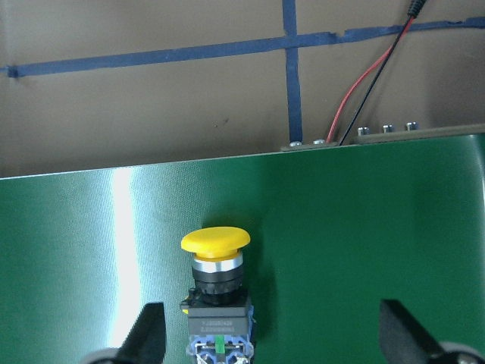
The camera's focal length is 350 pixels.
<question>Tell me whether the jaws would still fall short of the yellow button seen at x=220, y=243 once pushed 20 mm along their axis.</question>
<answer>Yes</answer>
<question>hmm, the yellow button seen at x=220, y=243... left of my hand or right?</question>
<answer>Left</answer>
